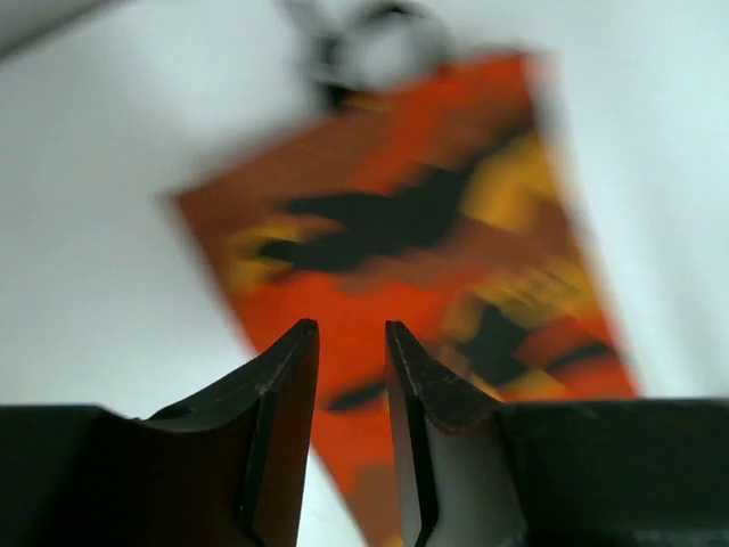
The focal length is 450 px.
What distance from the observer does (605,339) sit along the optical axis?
25.6cm

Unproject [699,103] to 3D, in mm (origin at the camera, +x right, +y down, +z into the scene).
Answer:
(181, -96, 240)

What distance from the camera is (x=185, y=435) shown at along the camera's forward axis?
48 millimetres

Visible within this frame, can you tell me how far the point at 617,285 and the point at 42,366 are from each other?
31.5 cm

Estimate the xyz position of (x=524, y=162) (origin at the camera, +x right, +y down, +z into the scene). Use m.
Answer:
(0.079, -0.059, 0.225)

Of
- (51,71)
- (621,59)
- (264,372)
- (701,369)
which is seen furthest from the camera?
(701,369)

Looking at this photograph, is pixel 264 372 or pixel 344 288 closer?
pixel 264 372

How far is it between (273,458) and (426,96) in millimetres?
176

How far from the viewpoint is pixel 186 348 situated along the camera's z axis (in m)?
0.232

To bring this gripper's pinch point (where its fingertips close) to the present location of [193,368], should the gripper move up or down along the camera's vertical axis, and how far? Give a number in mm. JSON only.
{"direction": "down", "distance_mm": 31}

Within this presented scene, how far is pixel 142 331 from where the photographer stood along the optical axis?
0.226 meters

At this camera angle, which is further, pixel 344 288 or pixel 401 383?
pixel 344 288

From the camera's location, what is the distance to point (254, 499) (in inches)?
3.00

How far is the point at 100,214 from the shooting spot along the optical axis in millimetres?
210

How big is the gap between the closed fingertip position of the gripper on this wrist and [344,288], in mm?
79

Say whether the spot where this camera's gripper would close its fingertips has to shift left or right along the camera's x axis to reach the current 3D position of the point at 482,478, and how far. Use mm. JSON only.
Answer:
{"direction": "right", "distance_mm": 18}

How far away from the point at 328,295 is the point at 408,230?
0.170ft

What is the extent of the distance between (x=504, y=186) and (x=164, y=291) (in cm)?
17.9

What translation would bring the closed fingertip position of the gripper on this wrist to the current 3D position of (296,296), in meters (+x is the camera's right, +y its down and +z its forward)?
(-0.030, -0.008, 0.076)

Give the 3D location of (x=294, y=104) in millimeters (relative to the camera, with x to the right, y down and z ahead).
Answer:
(-35, -83, 210)

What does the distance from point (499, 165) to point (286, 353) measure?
0.160 meters

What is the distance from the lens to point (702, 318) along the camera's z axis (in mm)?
274

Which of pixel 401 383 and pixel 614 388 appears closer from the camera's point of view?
pixel 401 383

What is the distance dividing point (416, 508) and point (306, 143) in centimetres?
17.0

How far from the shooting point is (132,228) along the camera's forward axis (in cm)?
21.4

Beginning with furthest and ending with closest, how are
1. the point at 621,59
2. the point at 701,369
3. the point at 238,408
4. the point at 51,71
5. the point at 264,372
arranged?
the point at 701,369
the point at 621,59
the point at 51,71
the point at 264,372
the point at 238,408

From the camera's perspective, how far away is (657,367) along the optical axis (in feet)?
0.909
